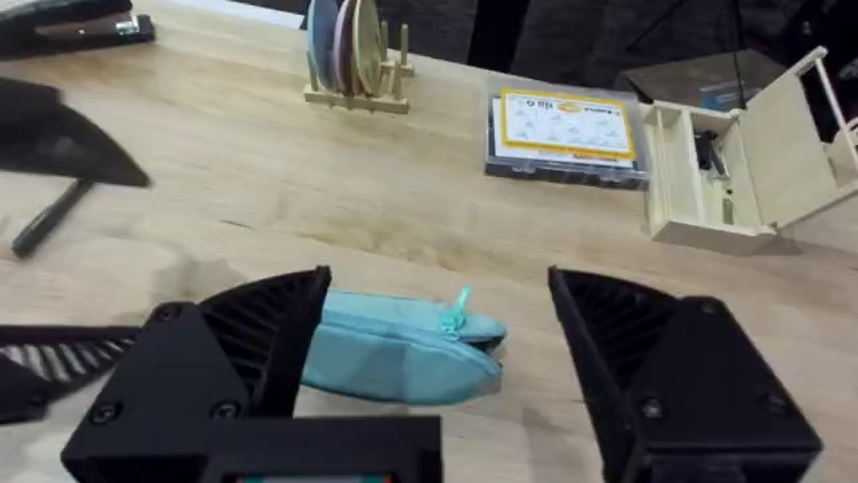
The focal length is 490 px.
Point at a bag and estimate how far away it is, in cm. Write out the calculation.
Position in the image: (390, 350)
Endpoints: (404, 298), (404, 403)
Size in the image = 403 - 298 = 105 px
Physical size ≈ 8.8 cm
Distance from the camera = focal length × physical size / size in the image = 490 × 8.8 / 105 = 41.1 cm
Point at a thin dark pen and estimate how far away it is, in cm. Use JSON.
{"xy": [52, 218], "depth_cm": 48.9}
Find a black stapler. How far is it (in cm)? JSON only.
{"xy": [74, 26], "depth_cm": 59.9}
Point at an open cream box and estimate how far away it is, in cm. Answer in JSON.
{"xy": [738, 167], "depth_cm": 59.3}
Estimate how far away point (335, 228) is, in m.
0.52
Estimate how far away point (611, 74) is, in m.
2.05
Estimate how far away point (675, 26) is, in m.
2.26
